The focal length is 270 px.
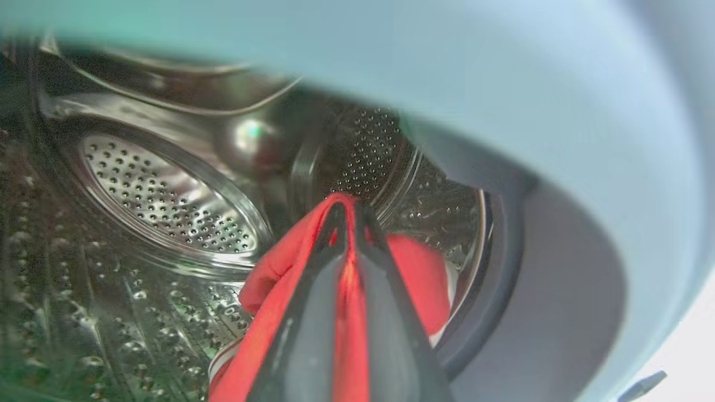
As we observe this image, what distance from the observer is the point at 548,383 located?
13.4cm

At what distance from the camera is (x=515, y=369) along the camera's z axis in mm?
148

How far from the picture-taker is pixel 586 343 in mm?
108

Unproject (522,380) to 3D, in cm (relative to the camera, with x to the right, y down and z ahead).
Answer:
(9.1, 10.2, 14.6)

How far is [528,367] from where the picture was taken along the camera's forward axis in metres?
0.141

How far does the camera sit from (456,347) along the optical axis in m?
0.192

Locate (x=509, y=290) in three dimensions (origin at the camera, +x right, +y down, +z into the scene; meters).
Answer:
(0.083, 0.052, 0.146)

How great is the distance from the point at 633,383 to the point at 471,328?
0.274 ft

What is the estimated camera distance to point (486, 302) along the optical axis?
0.553 feet

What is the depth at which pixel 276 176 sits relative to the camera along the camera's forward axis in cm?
44.5

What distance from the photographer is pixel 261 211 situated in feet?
1.508

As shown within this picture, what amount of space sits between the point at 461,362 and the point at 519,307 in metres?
0.073

